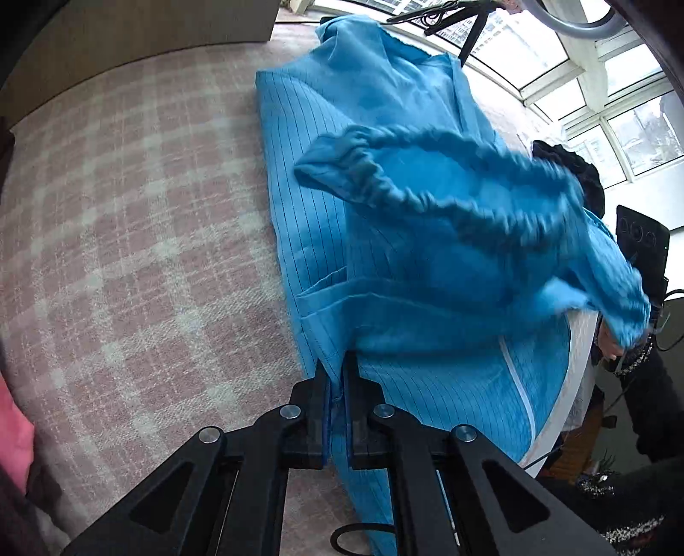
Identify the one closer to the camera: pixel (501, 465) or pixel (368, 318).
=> pixel (501, 465)
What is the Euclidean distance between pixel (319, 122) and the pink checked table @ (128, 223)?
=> 12.8 cm
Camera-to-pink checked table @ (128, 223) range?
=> 11.1 cm
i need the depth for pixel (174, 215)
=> 12.4 cm
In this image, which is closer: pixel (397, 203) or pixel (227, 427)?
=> pixel (397, 203)
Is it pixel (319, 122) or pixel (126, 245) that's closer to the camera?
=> pixel (126, 245)
